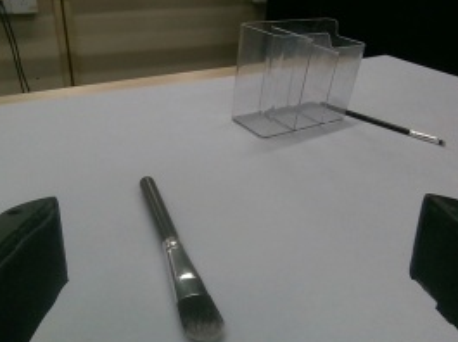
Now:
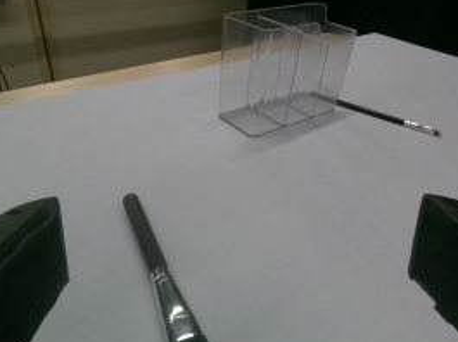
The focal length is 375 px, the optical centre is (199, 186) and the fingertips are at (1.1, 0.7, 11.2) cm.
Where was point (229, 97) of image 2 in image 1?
[242, 103]
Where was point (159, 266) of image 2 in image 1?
[171, 237]
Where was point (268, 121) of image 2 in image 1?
[279, 125]
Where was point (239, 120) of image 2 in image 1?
[251, 123]
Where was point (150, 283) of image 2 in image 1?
[162, 254]
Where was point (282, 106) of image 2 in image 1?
[293, 113]
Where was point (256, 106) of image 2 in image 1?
[267, 112]
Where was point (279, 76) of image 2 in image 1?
[290, 87]
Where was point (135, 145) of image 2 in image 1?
[152, 140]
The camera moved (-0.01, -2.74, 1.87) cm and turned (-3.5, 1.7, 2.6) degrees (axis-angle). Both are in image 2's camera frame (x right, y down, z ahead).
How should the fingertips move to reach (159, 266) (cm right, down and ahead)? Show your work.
Same point in image 1: (171, 237)
Lens distortion: small
With the camera's turn undone = (171, 237) rotated by (3.5, -1.7, -2.6) degrees = (162, 215)
Disparity in y = 215 − 266 = -51 px
Pixels from centre = 215 − 186 = 29 px
Depth = (focal length × move down − pixels from centre × move ahead) ÷ disparity = (375 × (-2.74) − 29 × 1.87) ÷ (-51) = (-1027.5 − 54.23) ÷ (-51) = -1081.73 ÷ (-51) = 21.2 cm
Right of the camera = (x − centre x) × depth ÷ focal length = (159 − 199) × 21.2 ÷ 375 = -2.3 cm
Down from the camera = (y − centre y) × depth ÷ focal length = (266 − 186) × 21.2 ÷ 375 = 4.5 cm
Offset = (right, down, depth) − fingertips = (-2.3, 4.5, 21.2) − (1.1, 0.7, 11.2) = (-3.4, 3.8, 10.0) cm
Between the fingers? no
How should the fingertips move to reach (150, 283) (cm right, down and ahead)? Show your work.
Same point in image 1: (162, 254)
Lens distortion: small
With the camera's turn undone = (162, 254) rotated by (3.5, -1.7, -2.6) degrees = (154, 233)
Disparity in y = 233 − 283 = -50 px
Pixels from centre = 233 − 186 = 47 px
Depth = (focal length × move down − pixels from centre × move ahead) ÷ disparity = (375 × (-2.74) − 47 × 1.87) ÷ (-50) = (-1027.5 − 87.89) ÷ (-50) = -1115.39 ÷ (-50) = 22.3 cm
Right of the camera = (x − centre x) × depth ÷ focal length = (150 − 199) × 22.3 ÷ 375 = -2.9 cm
Down from the camera = (y − centre y) × depth ÷ focal length = (283 − 186) × 22.3 ÷ 375 = 5.8 cm
Offset = (right, down, depth) − fingertips = (-2.9, 5.8, 22.3) − (1.1, 0.7, 11.2) = (-4.0, 5.1, 11.1) cm
Between the fingers? no
